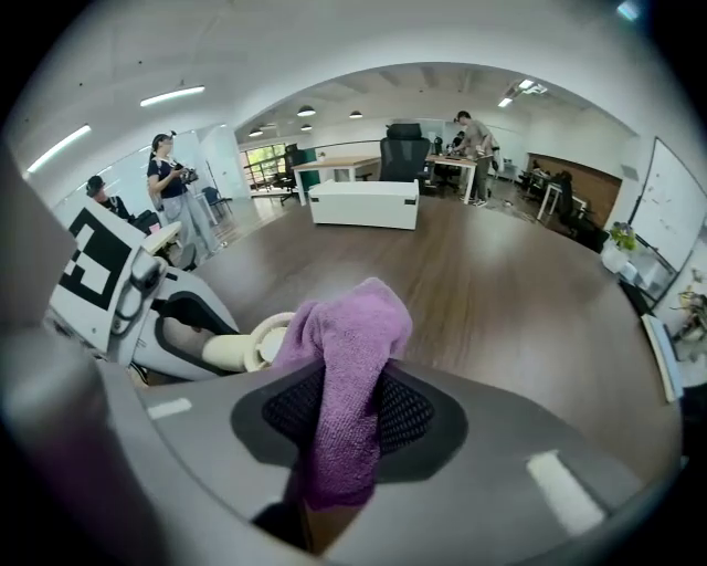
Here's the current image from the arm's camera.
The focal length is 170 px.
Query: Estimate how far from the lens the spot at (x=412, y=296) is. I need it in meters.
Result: About 0.211 m.
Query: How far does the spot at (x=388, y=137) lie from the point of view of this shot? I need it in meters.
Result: 1.428 m, roughly.
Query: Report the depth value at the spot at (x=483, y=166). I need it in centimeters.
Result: 207.2 cm or so.
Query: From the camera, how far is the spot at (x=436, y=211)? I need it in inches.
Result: Its depth is about 16.6 in.
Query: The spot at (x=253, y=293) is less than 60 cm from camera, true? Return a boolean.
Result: true
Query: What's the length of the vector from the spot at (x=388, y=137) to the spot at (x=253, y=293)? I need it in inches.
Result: roughly 77.4 in
